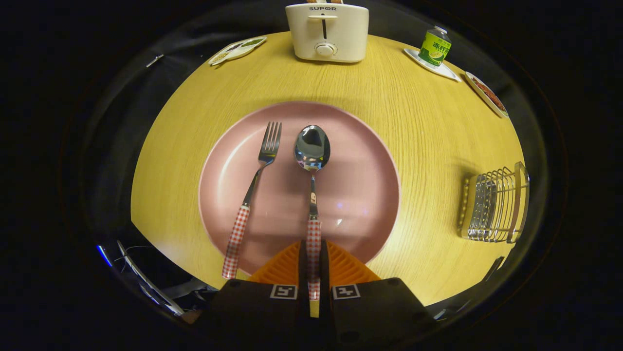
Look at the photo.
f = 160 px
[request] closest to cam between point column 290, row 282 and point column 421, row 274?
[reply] Point column 290, row 282 is the nearer one.
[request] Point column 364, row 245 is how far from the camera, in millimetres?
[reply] Maybe 141 millimeters.
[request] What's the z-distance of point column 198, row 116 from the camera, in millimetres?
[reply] It's roughly 206 millimeters from the lens.
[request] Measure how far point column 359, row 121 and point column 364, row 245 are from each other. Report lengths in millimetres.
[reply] Best guess: 144 millimeters.
